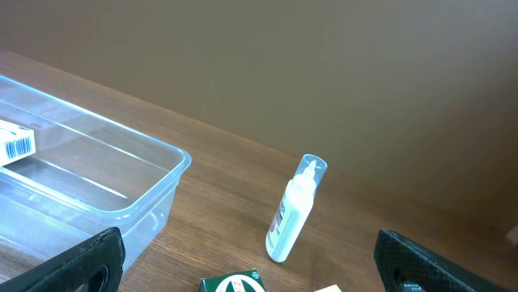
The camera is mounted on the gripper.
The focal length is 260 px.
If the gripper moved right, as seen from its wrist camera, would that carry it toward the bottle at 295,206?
yes
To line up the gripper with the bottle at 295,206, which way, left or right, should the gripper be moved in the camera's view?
right
